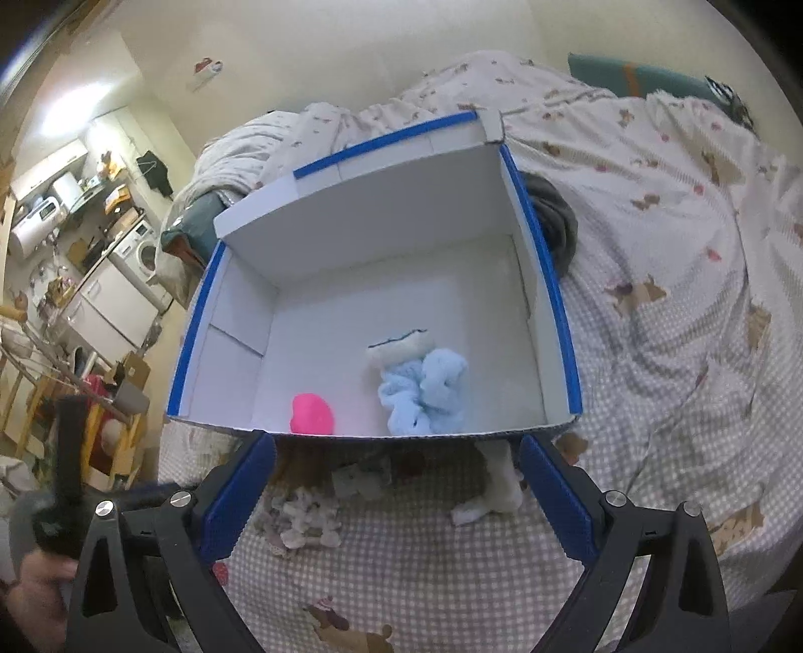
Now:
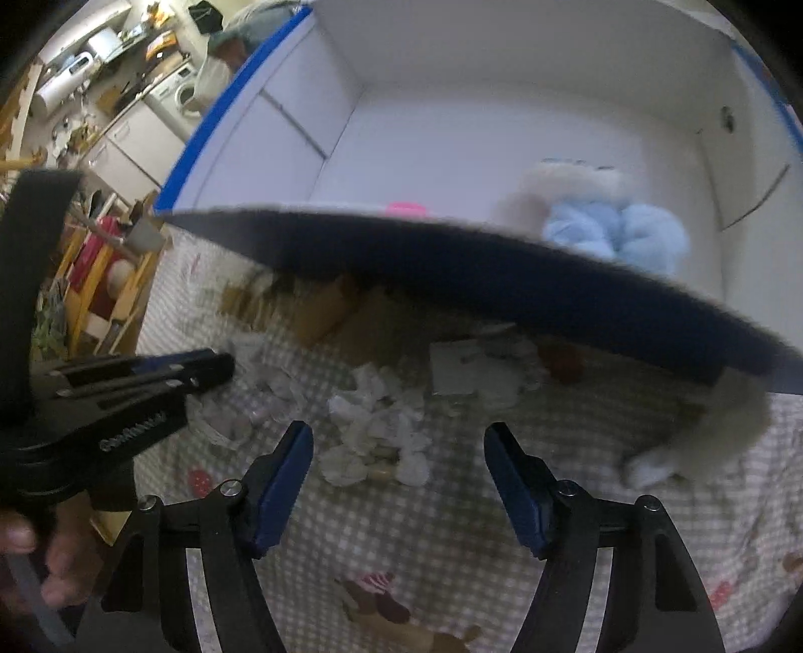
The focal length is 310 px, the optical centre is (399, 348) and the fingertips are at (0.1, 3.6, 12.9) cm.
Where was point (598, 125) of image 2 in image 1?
[425, 282]
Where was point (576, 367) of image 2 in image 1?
[420, 463]
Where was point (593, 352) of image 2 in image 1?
[431, 452]
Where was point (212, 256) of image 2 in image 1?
[203, 431]
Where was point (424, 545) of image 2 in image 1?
[343, 576]
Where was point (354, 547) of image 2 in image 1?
[308, 584]
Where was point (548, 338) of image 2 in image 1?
[403, 451]
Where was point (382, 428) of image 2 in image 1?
[314, 520]
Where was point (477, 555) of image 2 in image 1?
[374, 578]
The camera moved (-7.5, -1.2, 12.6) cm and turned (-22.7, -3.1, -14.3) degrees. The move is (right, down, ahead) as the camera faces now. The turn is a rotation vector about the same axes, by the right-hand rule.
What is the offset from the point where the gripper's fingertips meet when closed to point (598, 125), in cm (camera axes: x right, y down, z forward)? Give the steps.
In image 1: (425, 282)
Lens distortion: too large to triangulate
Depth ~ 15.1 cm
Right of the camera ~ 15.2 cm
Down from the camera ~ -16.9 cm
Offset = (right, down, depth) - fingertips = (15.2, -16.9, 15.1) - (0.1, 3.6, 12.9) = (15.1, -20.5, 2.2) cm
Between the fingers? no
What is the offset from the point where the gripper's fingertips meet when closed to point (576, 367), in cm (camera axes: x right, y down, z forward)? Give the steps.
In image 1: (420, 463)
Lens distortion: too large to triangulate
Depth ~ 13.8 cm
Right of the camera ~ 9.0 cm
Down from the camera ~ 1.0 cm
Offset = (right, down, depth) - fingertips = (9.0, 1.0, 13.8) - (0.1, 3.6, 12.9) = (8.9, -2.6, 0.9) cm
Between the fingers? no
